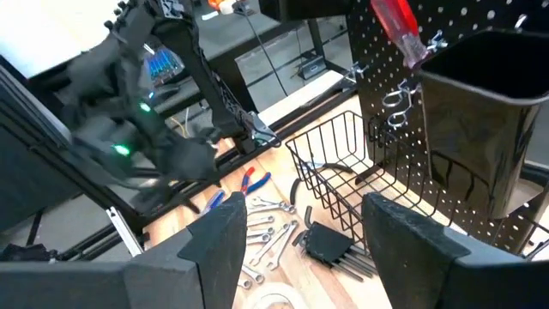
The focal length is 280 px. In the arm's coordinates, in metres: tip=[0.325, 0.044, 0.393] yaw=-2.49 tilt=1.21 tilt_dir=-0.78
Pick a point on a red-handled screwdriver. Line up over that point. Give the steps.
Red-handled screwdriver: at (395, 25)
Where the gripper would land: below the image
Error right in the image ≈ 0.087 m
Error up in the image ≈ 0.189 m
Image right, in the arm's axes = (cos(yaw), sin(yaw)) = (cos(-2.49), sin(-2.49)) = (-0.795, -0.606)
Image up, in the arm's axes = (-sin(yaw), cos(yaw)) = (0.606, -0.795)
Move = error right × image right + error up × image up = 0.087 × (-0.795, -0.606) + 0.189 × (0.606, -0.795) = (0.045, -0.203) m
New position = tip + move = (0.325, 0.044) + (0.045, -0.203) = (0.370, -0.159) m
Length of the move = √(0.045² + (-0.203)²) = 0.208 m
Lined up before moving (within 0.02 m)? 0.208 ≥ 0.02, so no
